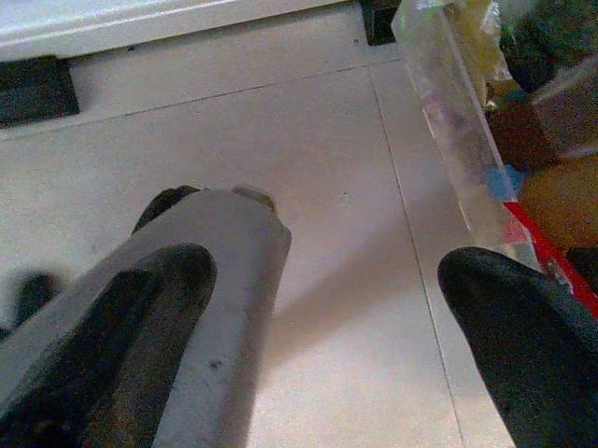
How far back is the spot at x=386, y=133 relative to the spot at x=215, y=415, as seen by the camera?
Approximately 450 mm.

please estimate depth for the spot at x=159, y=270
Approximately 81 mm.

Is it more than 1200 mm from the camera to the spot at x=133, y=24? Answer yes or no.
No.

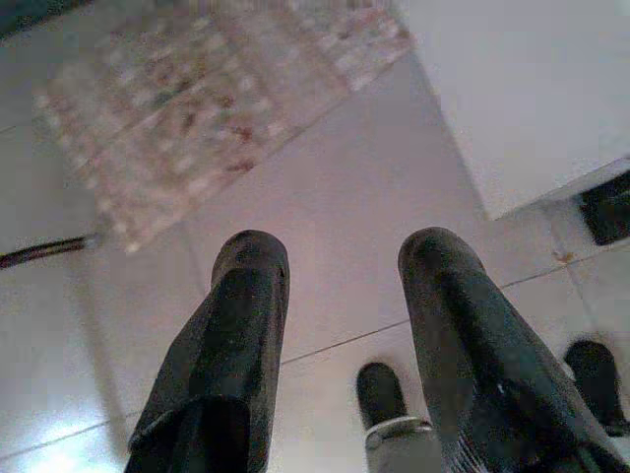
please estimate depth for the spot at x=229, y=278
Approximately 74 mm.

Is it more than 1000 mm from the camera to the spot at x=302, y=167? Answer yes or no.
No.

